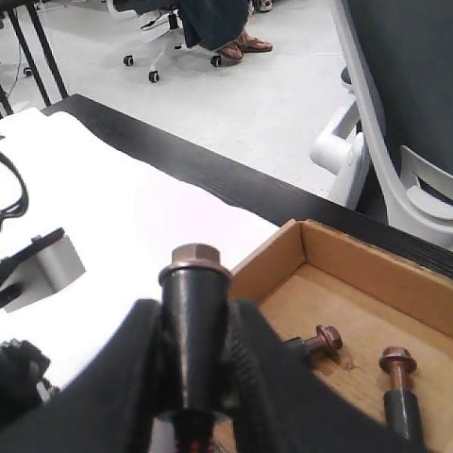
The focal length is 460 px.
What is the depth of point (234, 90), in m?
2.397
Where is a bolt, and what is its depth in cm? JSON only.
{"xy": [397, 362], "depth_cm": 27.7}
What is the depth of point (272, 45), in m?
2.785
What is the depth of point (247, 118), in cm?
212.3
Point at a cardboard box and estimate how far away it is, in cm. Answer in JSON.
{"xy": [311, 276], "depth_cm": 35.8}
